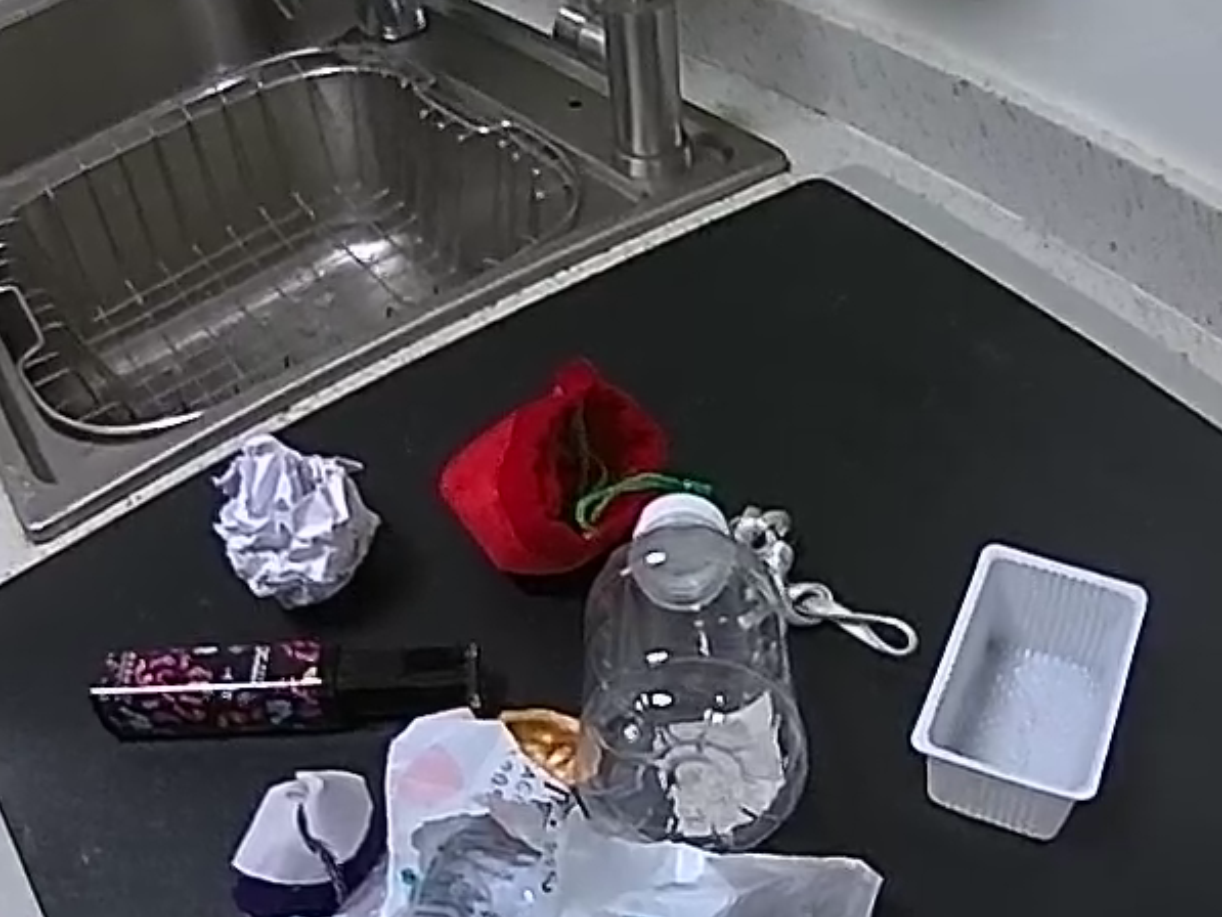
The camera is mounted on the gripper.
Taking x as the pixel column, increasing rightward, which object would argmin over x return: the dark printed tube or the red pouch?
the dark printed tube
If you packed items into a bag while scanning the picture left to right, would the dark printed tube go in after the red pouch?
no
To keep the paper ball in the shot while discarding one half, right or left, which half goes?
right
Trimming the image upward from its lower edge, which of the red pouch or the dark printed tube is the last to be trimmed off?
the red pouch
